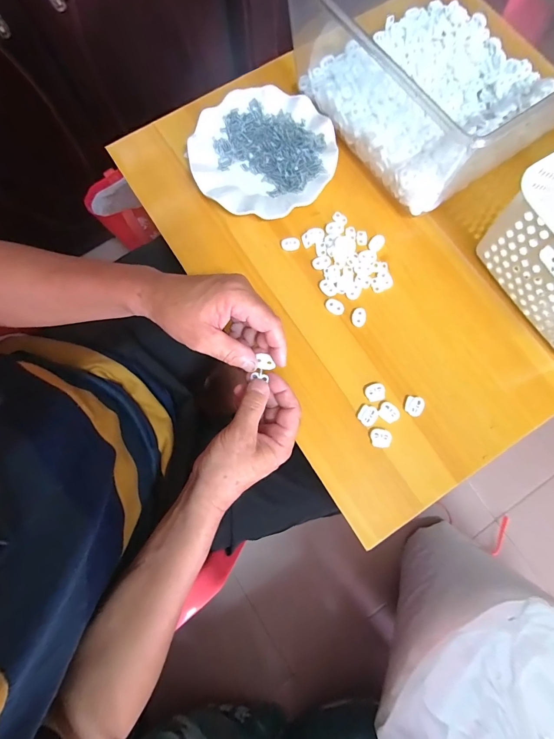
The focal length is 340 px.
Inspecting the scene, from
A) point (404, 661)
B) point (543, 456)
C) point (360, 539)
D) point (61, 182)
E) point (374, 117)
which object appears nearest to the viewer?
point (360, 539)

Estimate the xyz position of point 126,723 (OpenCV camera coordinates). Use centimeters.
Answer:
(-12.4, 29.0, 27.7)

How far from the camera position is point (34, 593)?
221 millimetres

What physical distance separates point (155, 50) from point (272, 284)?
631 mm

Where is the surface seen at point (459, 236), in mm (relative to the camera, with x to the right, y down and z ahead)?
(228, -166, 423)

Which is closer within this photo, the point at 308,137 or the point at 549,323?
the point at 549,323

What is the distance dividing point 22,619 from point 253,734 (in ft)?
2.357

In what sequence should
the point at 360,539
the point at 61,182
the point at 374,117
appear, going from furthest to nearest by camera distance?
the point at 61,182, the point at 374,117, the point at 360,539

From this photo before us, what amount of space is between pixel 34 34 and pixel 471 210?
0.759 meters

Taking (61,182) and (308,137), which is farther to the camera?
(61,182)

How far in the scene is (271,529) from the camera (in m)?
0.448

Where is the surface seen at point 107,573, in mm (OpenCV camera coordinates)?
(-162, 195, 323)

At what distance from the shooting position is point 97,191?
0.765 metres

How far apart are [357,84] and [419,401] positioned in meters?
0.402

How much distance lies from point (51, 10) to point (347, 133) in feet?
1.796

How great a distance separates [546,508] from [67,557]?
1.257 metres

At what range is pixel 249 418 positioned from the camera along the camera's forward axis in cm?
31.3

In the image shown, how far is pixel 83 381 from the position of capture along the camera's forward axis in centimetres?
41.1

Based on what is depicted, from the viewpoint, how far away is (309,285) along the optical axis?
0.414 m

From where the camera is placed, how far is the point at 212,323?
0.988 ft

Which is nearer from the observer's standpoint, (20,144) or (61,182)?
(20,144)

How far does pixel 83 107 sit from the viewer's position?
0.714m

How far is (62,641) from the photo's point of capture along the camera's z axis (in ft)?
0.812
